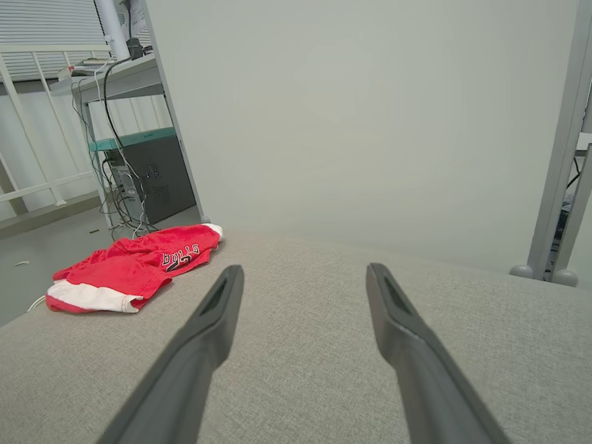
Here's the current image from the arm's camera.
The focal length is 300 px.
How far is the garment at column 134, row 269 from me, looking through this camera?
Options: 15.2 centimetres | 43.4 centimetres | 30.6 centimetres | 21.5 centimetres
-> 43.4 centimetres
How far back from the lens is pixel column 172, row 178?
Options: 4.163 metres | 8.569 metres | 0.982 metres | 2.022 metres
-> 2.022 metres
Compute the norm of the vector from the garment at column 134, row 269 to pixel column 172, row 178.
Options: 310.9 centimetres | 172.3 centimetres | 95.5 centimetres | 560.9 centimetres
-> 172.3 centimetres
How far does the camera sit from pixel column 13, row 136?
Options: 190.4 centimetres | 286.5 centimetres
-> 190.4 centimetres
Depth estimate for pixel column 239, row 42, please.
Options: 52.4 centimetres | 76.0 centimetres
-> 76.0 centimetres
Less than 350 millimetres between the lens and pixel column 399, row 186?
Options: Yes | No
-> No
